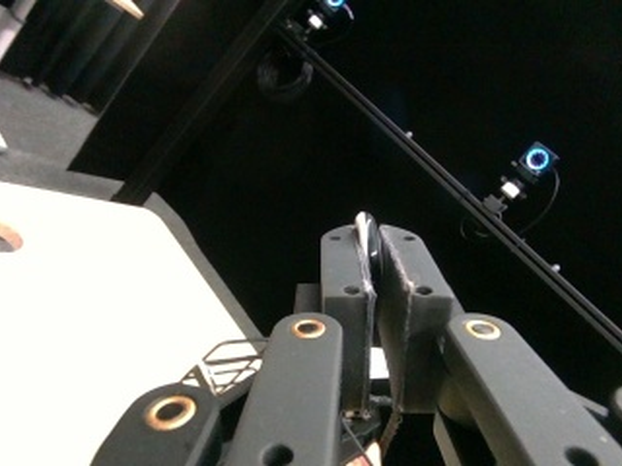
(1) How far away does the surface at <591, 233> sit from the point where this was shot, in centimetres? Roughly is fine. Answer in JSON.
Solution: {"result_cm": 105}
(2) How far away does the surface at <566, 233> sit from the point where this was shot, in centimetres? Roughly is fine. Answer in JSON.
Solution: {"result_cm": 108}
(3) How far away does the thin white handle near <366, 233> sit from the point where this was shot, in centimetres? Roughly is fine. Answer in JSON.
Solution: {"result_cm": 10}
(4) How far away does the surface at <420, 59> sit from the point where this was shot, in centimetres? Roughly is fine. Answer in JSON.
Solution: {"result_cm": 131}
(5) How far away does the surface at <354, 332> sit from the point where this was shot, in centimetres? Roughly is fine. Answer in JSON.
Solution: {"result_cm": 8}
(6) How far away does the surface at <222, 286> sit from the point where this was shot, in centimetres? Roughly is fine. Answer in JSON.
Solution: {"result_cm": 163}
